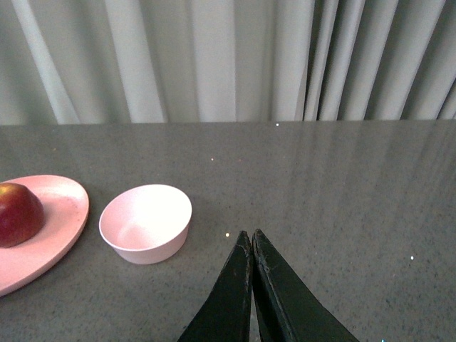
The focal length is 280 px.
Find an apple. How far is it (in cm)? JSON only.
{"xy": [21, 208], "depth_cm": 37.6}
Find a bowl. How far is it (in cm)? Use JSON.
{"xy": [144, 222], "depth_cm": 42.5}
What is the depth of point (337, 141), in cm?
63.8
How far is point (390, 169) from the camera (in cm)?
53.8
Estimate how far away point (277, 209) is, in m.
0.448
